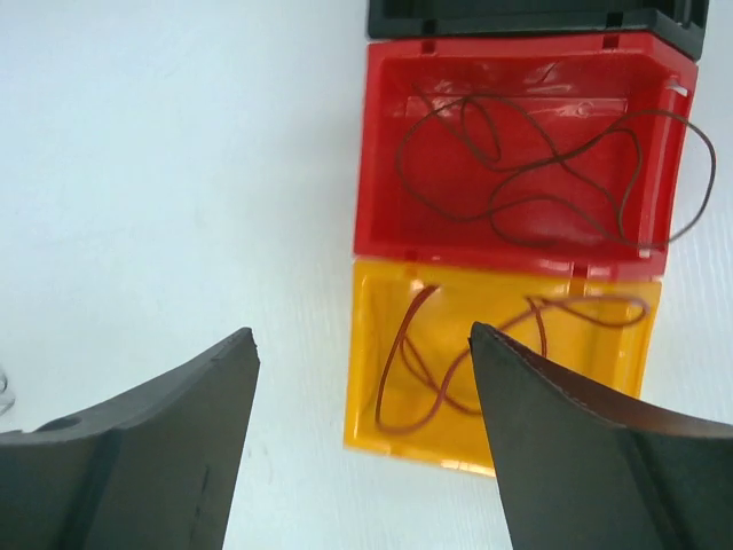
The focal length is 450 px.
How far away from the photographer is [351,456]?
37.1cm

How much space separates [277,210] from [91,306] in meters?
0.216

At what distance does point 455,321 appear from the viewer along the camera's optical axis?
32.9 centimetres

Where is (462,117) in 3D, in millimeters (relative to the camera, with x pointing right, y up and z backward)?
(65, 113, -308)

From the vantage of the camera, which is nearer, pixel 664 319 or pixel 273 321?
pixel 664 319

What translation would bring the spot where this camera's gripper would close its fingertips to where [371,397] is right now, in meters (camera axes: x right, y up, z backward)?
(0.004, -0.058, -0.144)

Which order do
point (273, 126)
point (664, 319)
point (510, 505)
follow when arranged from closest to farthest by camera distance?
point (510, 505) < point (664, 319) < point (273, 126)

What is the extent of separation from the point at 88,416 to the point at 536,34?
0.249 meters

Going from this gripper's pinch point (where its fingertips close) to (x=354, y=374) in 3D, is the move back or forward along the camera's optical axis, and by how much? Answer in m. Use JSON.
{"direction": "forward", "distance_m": 0.126}

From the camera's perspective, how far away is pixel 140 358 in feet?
1.356

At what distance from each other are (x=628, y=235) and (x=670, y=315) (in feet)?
0.249

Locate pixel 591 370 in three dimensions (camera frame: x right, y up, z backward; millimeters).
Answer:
(149, -60, -297)

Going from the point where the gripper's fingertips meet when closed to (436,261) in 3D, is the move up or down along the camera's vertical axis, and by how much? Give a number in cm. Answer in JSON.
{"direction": "up", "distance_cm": 2.9}

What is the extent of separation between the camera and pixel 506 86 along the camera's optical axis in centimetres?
27.8

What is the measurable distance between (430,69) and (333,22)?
11.3 centimetres

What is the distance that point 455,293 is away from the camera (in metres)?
0.327

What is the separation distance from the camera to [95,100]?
38.8cm

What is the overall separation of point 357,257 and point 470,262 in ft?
0.214

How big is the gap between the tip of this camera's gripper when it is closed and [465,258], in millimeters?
119

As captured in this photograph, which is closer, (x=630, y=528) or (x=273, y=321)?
(x=630, y=528)

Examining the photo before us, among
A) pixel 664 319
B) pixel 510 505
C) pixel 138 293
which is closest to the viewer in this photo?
pixel 510 505

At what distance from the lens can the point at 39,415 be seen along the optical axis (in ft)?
1.499

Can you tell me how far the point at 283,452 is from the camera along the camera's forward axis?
387mm

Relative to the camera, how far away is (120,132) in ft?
1.265

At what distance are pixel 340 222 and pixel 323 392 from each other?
0.459 ft

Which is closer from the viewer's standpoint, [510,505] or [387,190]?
[510,505]

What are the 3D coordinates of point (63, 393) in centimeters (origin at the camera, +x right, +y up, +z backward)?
(-30.6, -11.3, -44.4)
